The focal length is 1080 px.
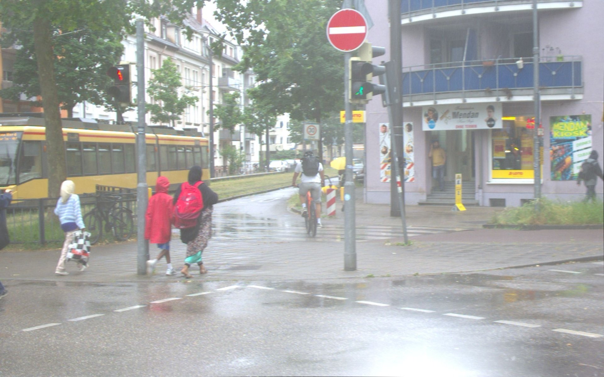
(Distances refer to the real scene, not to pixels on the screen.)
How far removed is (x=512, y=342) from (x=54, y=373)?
150 inches

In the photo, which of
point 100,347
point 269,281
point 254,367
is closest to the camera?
point 254,367

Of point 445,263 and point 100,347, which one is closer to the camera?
point 100,347

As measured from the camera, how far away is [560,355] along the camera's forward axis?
770cm

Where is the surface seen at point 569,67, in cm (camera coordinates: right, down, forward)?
(810, -352, 3240)

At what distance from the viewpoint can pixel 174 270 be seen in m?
15.9

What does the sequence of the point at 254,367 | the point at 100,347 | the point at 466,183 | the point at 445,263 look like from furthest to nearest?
the point at 466,183 → the point at 445,263 → the point at 100,347 → the point at 254,367

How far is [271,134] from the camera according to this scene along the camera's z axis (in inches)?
597

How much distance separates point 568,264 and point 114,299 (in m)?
6.29

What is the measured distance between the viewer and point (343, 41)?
49.6ft

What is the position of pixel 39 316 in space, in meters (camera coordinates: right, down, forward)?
(-2.71, 1.36, 11.22)

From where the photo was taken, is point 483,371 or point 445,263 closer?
point 483,371

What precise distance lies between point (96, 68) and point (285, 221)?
130 feet

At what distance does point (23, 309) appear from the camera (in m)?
11.6

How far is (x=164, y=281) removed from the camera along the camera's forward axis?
14.5 m

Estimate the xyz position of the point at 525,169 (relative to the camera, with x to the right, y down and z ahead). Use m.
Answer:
(7.11, -0.47, 34.00)

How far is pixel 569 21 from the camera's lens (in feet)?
107

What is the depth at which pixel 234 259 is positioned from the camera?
17.4 metres

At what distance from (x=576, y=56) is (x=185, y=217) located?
2102 centimetres

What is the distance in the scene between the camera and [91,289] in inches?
611

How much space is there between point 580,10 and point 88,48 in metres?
27.7

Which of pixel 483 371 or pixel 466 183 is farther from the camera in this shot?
pixel 466 183

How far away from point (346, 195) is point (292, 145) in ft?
49.3
